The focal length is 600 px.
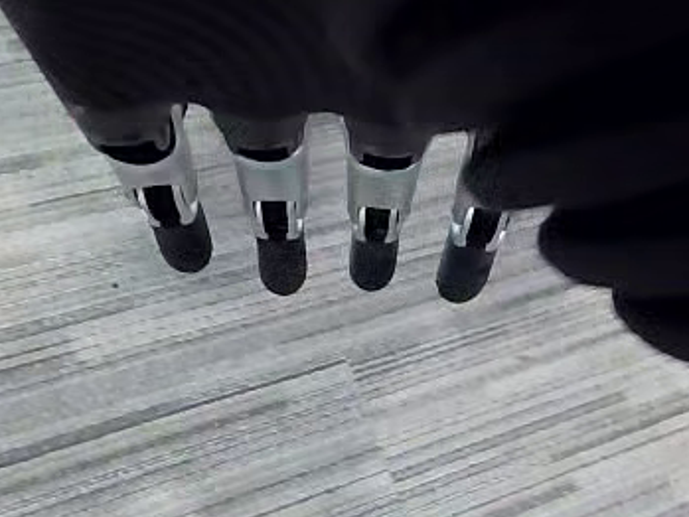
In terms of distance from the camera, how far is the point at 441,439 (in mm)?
568

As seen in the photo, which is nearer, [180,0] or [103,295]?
[180,0]

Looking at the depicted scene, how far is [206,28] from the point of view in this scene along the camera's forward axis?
0.074 meters

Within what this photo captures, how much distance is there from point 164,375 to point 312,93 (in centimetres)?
51.8

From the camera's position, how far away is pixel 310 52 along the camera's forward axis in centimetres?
7.5

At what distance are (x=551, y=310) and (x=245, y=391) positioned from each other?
13.48 inches

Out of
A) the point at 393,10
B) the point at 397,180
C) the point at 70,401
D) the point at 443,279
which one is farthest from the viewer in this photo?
the point at 70,401

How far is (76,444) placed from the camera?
1.720 ft

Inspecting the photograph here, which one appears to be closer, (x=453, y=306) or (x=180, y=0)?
(x=180, y=0)

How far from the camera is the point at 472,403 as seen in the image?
58.8 cm

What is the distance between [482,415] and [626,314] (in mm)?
552

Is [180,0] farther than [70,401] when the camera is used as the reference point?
No

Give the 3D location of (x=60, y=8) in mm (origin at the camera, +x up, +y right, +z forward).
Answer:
(26, -31, 73)

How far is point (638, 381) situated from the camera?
624 mm

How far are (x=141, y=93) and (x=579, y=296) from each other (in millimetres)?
639

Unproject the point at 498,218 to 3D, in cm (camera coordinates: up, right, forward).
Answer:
(1.0, 3.8, 14.9)

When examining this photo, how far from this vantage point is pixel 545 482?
0.564 m

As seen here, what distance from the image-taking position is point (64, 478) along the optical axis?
1.679ft

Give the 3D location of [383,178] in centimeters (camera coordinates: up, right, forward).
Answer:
(1.9, 1.0, 15.3)

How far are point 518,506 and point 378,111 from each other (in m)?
0.566

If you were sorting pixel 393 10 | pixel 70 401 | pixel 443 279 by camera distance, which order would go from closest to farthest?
pixel 393 10 < pixel 443 279 < pixel 70 401

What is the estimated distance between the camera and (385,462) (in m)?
0.551
